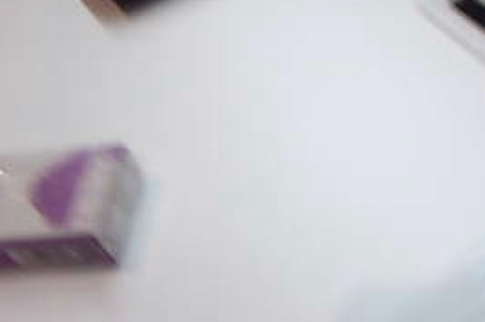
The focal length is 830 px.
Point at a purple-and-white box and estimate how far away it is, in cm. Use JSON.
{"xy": [57, 206], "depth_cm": 37.1}
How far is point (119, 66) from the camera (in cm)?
48.4
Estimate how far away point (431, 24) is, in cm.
45.3
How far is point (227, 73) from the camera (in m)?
0.46
